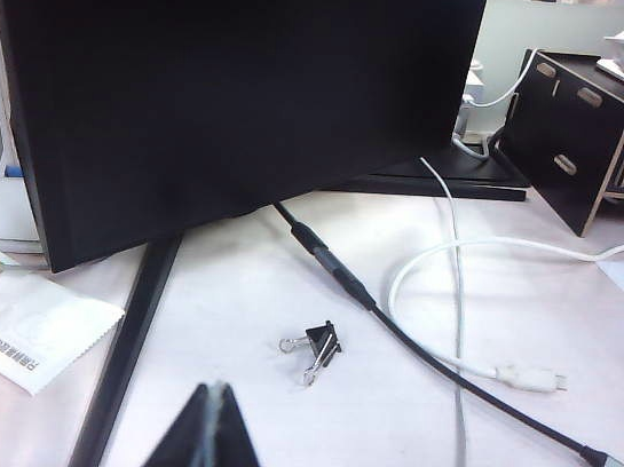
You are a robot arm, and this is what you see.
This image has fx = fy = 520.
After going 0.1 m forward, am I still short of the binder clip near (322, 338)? yep
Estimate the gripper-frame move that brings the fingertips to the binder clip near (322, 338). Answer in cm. The fingertips will meet the binder clip near (322, 338) after a gripper-frame move of 4.0 cm to the right, 14.4 cm down and 16.3 cm forward.
